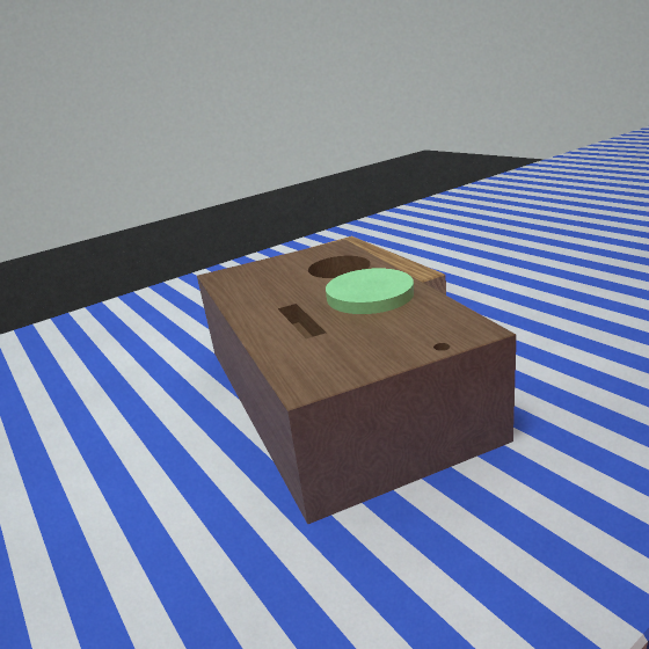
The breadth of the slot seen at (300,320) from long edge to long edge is 0.012 m.
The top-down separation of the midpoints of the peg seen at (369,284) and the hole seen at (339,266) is 0.061 m.
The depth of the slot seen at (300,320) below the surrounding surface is 0.013 m.
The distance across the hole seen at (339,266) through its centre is 0.045 m.
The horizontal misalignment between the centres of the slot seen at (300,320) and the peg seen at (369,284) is 0.049 m.
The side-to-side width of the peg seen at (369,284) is 0.054 m.
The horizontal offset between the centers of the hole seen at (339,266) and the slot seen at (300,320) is 0.087 m.
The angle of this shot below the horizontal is 26°.
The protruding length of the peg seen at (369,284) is 0.008 m.
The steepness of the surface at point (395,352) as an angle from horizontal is 0°.
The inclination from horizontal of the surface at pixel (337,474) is 90°.
